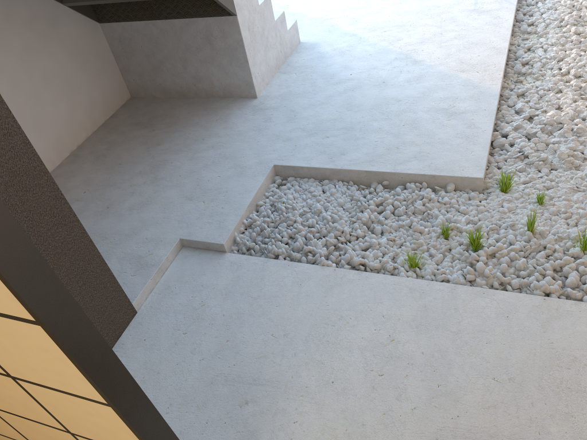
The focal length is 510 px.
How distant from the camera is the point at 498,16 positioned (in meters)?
4.08

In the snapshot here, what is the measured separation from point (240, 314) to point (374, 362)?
2.19 feet

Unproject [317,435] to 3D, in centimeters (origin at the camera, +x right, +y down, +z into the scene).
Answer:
(9, 79, 180)

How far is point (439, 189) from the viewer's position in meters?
2.74

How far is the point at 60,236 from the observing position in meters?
1.98

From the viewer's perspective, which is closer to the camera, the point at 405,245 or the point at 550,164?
the point at 405,245

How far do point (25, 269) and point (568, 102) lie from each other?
3.27 m

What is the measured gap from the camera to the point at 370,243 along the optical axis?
8.33 ft

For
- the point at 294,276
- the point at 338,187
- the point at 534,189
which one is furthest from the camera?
the point at 338,187

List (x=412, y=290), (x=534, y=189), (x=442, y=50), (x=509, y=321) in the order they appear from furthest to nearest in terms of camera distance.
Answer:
(x=442, y=50) → (x=534, y=189) → (x=412, y=290) → (x=509, y=321)

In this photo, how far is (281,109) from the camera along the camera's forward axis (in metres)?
3.61

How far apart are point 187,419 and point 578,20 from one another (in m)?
4.02

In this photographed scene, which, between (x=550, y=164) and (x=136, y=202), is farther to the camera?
(x=136, y=202)

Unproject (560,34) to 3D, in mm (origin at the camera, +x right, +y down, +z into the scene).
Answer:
(1950, -1348, 3852)

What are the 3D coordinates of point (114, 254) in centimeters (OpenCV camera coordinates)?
(-96, 19, 272)

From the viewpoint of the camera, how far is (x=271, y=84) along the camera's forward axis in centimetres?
393

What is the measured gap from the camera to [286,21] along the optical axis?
433cm

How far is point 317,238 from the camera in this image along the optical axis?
2.65 m

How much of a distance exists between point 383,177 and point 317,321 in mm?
1038

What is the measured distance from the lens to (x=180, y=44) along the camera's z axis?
3.73 meters

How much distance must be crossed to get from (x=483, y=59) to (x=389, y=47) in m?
0.74

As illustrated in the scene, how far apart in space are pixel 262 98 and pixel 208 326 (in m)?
2.03

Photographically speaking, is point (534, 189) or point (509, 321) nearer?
point (509, 321)
